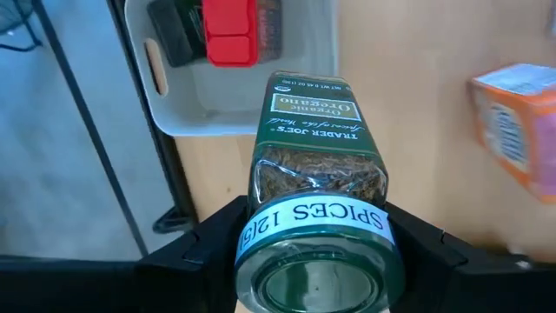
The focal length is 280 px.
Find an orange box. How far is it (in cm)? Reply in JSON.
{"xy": [512, 91], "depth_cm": 18.5}
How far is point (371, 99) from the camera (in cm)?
30.2
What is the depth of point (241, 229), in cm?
8.8
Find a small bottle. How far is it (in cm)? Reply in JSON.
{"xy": [319, 264], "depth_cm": 7.1}
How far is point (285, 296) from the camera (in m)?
0.077
